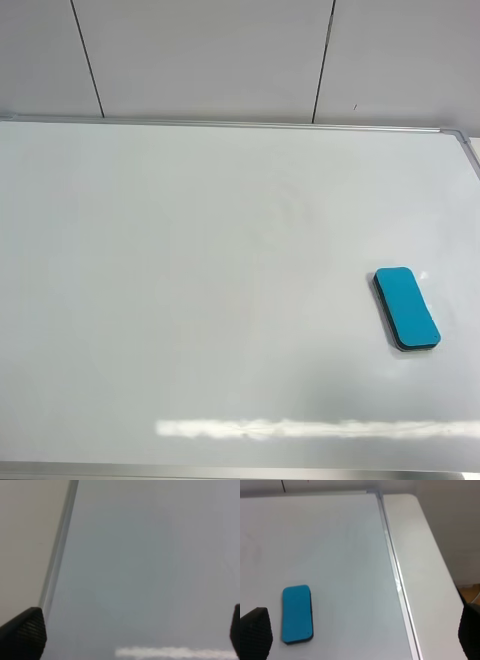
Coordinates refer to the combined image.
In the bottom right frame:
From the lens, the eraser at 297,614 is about 44.0 cm away.
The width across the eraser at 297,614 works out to 5.7 cm.
